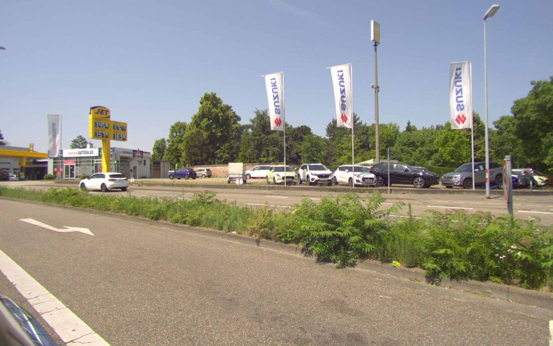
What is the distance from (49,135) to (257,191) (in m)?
30.3

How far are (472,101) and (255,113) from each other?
34547mm

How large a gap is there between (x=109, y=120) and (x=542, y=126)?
39191mm

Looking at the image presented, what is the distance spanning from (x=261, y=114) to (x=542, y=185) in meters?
35.7

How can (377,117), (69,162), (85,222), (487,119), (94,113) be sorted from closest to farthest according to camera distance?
(85,222) < (487,119) < (377,117) < (94,113) < (69,162)

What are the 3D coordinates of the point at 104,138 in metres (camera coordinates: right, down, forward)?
(-18.80, -3.63, 33.28)

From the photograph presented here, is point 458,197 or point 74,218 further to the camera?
point 458,197

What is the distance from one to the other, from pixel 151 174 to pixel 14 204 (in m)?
51.5

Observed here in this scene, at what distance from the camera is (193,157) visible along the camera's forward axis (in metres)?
59.8

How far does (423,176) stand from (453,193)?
225 centimetres

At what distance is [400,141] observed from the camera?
71.3m

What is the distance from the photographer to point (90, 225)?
882cm

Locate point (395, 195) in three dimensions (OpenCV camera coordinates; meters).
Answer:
(7.01, 1.30, 18.32)

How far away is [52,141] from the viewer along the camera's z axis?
120 ft

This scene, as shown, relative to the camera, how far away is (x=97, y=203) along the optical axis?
37.8 feet

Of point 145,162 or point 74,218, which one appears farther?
point 145,162

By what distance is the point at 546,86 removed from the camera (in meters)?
20.1

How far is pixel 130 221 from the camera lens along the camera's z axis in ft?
30.9

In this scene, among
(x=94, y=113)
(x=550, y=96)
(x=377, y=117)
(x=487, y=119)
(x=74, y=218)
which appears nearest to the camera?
(x=74, y=218)

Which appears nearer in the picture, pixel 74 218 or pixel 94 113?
pixel 74 218

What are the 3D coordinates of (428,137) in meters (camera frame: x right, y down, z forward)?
(34.31, -7.74, 70.05)

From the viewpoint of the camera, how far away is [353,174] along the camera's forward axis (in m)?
19.6

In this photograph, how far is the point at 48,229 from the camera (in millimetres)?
8294
